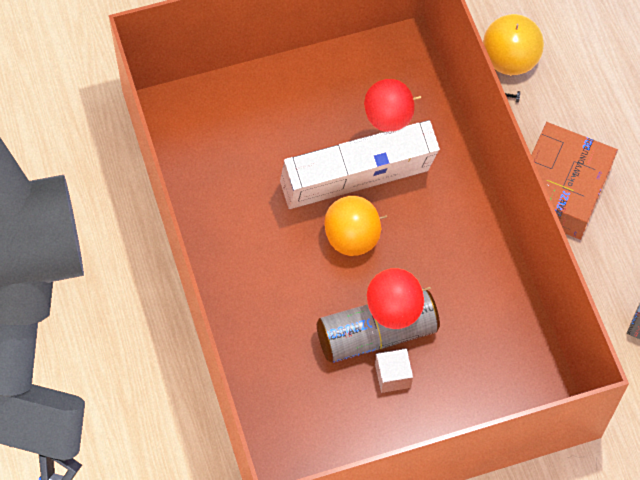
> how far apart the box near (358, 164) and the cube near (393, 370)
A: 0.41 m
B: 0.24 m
B
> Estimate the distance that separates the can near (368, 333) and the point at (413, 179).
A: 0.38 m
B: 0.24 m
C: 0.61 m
B
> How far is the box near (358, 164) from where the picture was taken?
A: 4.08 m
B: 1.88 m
B
